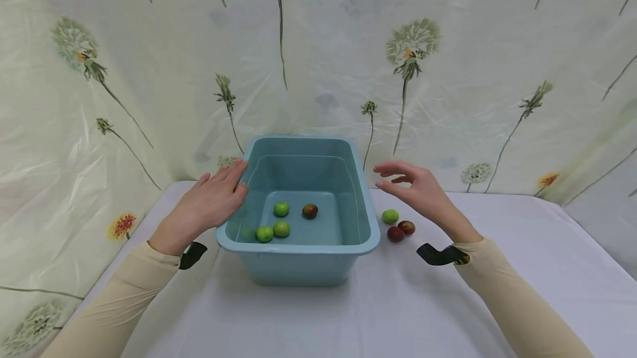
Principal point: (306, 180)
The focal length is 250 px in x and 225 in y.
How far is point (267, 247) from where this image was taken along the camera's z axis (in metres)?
0.314

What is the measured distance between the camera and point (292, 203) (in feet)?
1.991

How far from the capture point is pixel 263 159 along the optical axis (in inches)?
22.98

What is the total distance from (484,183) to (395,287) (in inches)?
16.53

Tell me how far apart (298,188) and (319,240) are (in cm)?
16.9

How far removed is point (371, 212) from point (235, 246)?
0.666 ft

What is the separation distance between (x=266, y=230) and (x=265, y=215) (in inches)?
3.02

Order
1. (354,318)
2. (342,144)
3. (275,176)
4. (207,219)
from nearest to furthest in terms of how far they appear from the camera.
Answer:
(207,219), (354,318), (342,144), (275,176)

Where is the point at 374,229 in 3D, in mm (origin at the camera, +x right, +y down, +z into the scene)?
(96, 77, 346)

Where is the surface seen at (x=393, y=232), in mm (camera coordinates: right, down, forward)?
(185, 124, 518)

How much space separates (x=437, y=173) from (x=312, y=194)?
1.040 feet

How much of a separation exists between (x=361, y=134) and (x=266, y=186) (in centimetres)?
26.7

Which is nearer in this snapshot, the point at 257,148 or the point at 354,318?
the point at 354,318

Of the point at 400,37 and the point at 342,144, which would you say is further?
the point at 342,144

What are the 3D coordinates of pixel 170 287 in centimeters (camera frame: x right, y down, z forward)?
(-24.1, 21.3, 43.7)

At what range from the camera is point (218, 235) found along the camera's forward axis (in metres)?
0.336

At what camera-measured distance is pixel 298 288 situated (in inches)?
17.39

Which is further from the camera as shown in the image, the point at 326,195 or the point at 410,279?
the point at 326,195

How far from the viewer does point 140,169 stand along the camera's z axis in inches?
21.70

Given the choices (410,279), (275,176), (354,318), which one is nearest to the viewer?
(354,318)

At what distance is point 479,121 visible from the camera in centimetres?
51.4

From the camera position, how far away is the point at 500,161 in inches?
23.66

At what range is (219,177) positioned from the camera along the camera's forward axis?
1.352ft
